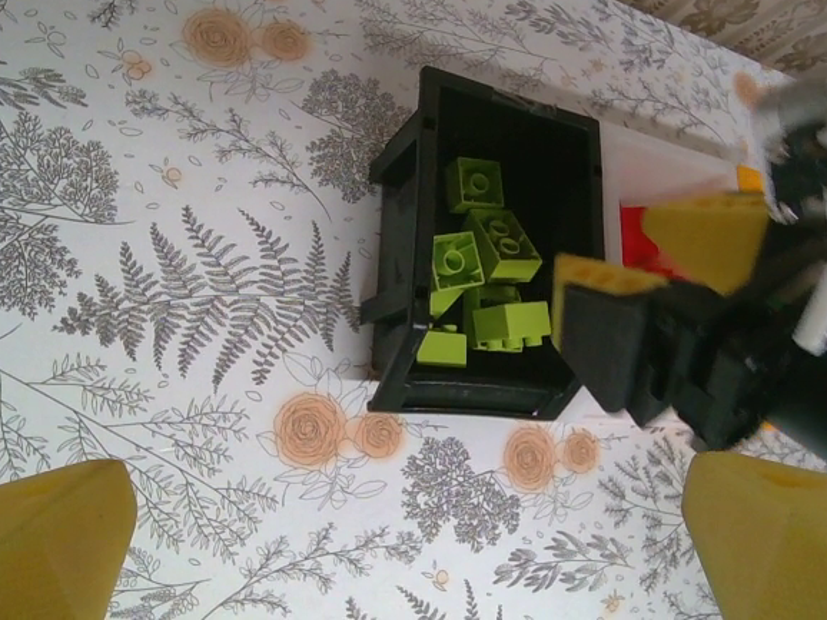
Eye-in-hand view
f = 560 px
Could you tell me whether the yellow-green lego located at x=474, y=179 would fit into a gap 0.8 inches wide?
No.

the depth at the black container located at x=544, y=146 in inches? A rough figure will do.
14

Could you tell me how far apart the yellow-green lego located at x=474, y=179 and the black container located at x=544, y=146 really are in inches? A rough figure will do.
2

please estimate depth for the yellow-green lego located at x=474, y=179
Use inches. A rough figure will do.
14

